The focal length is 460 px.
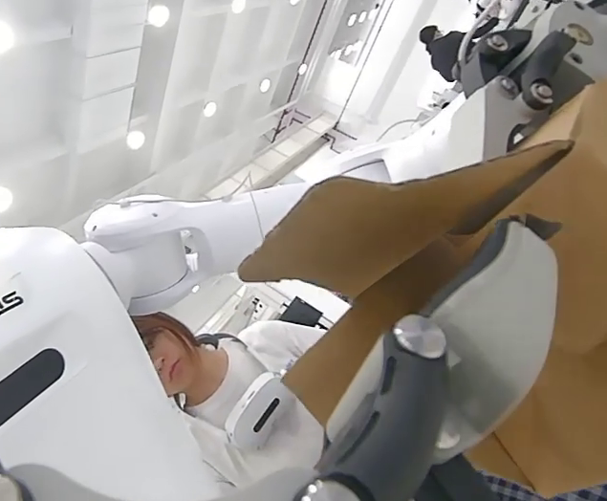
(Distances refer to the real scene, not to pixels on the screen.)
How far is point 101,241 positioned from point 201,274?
0.388 feet

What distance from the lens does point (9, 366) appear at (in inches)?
10.81

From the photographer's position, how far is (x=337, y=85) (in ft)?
22.691

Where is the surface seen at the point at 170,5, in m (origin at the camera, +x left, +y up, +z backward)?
(1.323, 2.523, -4.312)

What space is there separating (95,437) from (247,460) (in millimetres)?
643

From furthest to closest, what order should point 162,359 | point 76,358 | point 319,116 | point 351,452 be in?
point 319,116
point 162,359
point 76,358
point 351,452

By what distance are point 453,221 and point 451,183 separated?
14mm

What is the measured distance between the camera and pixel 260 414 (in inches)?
34.72

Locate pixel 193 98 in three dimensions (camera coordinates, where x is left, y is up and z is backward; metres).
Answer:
(1.321, 1.854, -5.335)

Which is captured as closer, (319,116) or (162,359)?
(162,359)

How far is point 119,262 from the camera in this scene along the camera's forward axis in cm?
46.8

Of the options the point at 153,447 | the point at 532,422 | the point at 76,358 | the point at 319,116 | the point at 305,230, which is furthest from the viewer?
the point at 319,116

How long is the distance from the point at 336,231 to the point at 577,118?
0.067 meters

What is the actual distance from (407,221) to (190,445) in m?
0.335

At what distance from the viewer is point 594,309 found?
12.3 centimetres

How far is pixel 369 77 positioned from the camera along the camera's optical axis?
6.675 metres

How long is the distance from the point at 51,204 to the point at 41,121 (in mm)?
942

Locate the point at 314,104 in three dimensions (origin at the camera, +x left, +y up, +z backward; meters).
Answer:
(-0.171, 2.232, -7.099)

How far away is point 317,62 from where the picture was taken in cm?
687.7

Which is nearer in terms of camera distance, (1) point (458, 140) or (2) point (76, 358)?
(1) point (458, 140)

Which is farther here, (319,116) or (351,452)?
(319,116)

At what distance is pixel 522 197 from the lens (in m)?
0.119

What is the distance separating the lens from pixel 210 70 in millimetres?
5334
